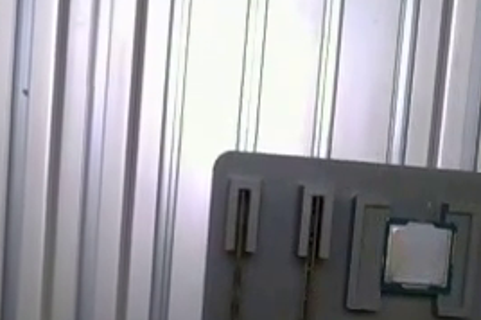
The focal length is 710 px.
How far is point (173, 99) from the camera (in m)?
0.362
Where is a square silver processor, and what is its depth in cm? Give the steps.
Position in the image: (419, 248)
Edges: (415, 291), (420, 221)
Size in pixels = sqrt((420 - 415)^2 + (291 - 221)^2) = 70 px
Physical size: about 3.5 cm
Distance from the camera = focal length * physical size / size in pixels = 710 * 3.5 / 70 = 35.5 cm
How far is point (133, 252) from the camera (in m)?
0.369
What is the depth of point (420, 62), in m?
0.364
